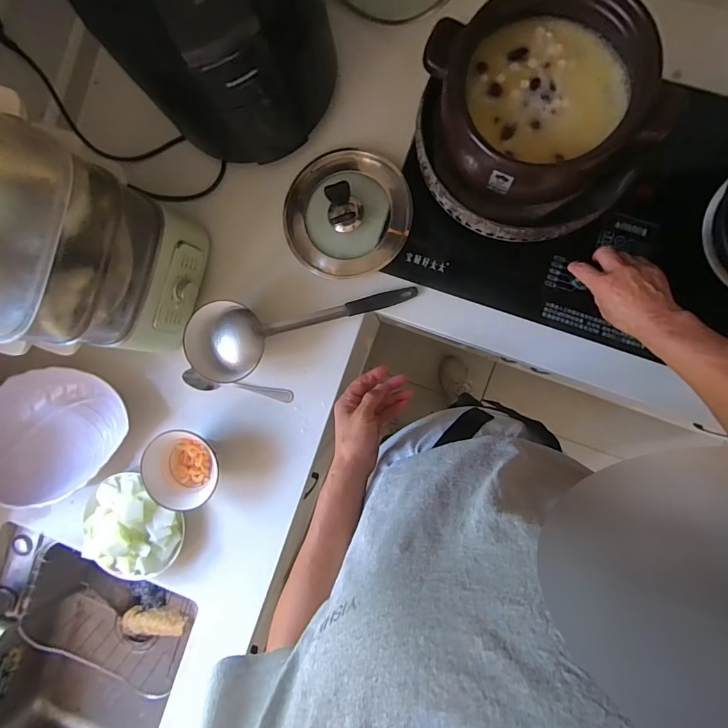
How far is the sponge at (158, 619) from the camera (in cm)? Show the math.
Edge pixels: (120, 620), (189, 622)
Physical span ≈ 12.6 cm
Span in the image = √((189 − 120)² + (622 − 620)²) = 69 px
Focal length ≈ 400 px
Depth = focal length × physical span ÷ span in the image = 400 × 12.6 ÷ 69 = 73.0 cm
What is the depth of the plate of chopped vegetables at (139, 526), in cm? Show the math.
Edge pixels: (133, 471), (133, 580)
Physical span ≈ 17.7 cm
Span in the image = 580 − 471 = 109 px
Depth = focal length × physical span ÷ span in the image = 400 × 17.7 ÷ 109 = 65.0 cm
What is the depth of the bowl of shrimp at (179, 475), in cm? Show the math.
Edge pixels: (179, 429), (179, 512)
Physical span ≈ 13.1 cm
Span in the image = 512 − 429 = 83 px
Depth = focal length × physical span ÷ span in the image = 400 × 13.1 ÷ 83 = 63.1 cm
